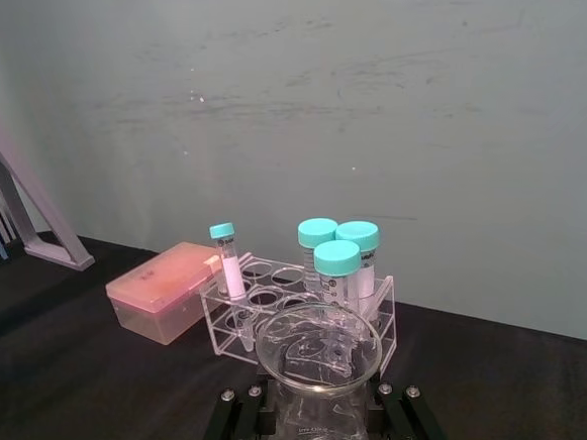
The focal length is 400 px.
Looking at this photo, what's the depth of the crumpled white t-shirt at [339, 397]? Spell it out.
Not in the image
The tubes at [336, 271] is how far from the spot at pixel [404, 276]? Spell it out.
Fifty centimetres
